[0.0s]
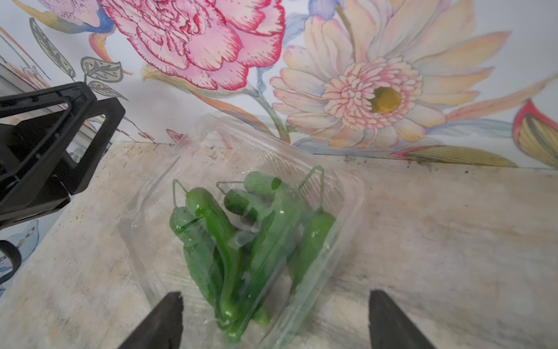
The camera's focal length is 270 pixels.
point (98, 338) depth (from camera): 0.27 metres.
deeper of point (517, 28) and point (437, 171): Point (437, 171).
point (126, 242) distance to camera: 0.33 metres.
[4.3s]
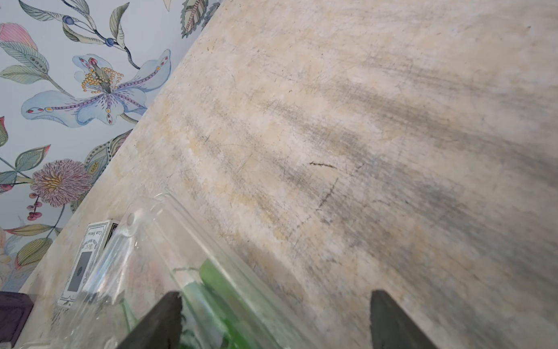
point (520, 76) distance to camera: 0.15 metres.
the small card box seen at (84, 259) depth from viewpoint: 0.33 metres.
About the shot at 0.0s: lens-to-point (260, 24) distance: 0.16 metres.
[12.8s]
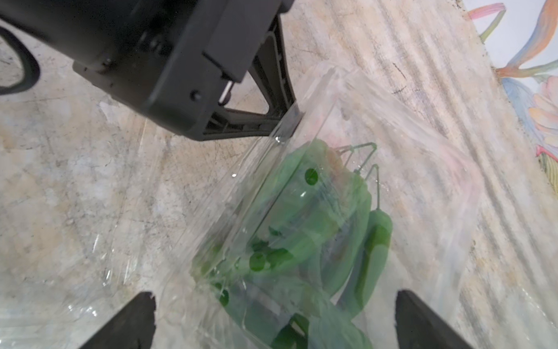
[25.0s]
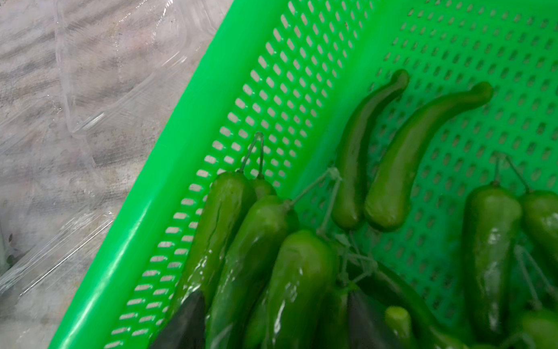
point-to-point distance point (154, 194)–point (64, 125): 0.28 metres.
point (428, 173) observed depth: 0.17 metres.
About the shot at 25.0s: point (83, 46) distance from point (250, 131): 0.32 metres.
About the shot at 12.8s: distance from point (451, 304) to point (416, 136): 0.15 metres.
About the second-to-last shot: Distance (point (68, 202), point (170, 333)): 0.09 metres.
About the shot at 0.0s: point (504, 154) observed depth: 0.17 metres.
